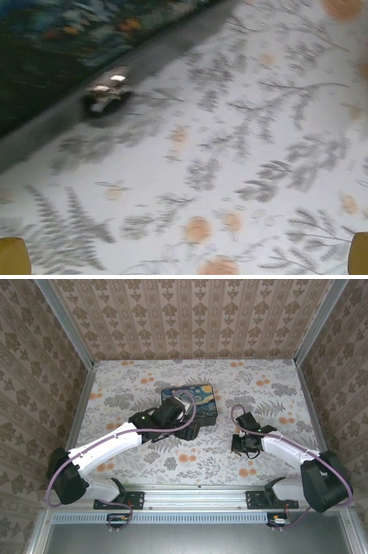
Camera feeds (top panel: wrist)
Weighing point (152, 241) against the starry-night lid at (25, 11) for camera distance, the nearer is the starry-night lid at (25, 11).
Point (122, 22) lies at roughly 7.2 inches from the camera.
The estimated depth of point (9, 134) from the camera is 6.5 inches.
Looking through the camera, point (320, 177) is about 11.2 inches away.
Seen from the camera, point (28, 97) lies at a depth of 6.6 inches.
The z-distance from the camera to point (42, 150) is 9.7 inches.
